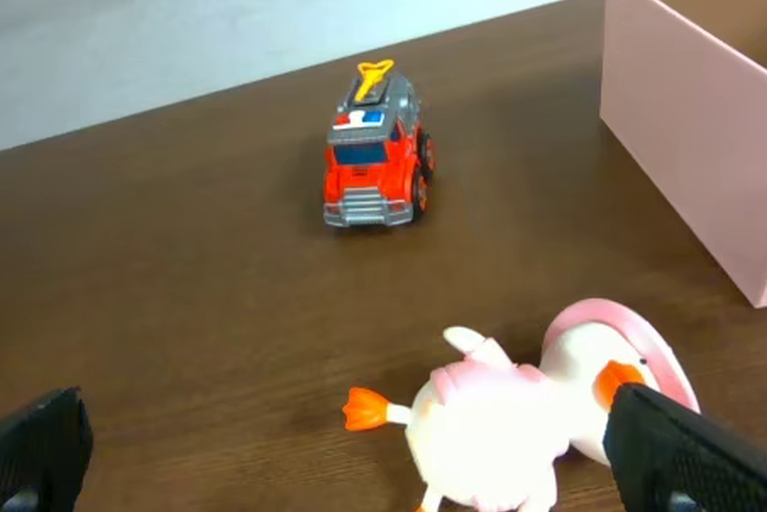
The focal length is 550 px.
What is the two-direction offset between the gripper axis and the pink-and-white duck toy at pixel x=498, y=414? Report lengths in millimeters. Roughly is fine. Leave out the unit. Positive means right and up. 52, -73
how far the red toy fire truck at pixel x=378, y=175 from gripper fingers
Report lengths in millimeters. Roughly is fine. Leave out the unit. 239
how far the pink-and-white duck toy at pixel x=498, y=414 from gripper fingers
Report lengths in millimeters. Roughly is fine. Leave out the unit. 115
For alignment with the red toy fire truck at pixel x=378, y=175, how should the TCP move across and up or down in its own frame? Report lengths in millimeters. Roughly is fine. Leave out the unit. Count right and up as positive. 16, -47
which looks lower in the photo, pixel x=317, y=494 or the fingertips pixel x=317, y=494
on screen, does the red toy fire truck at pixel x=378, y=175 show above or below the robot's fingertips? above
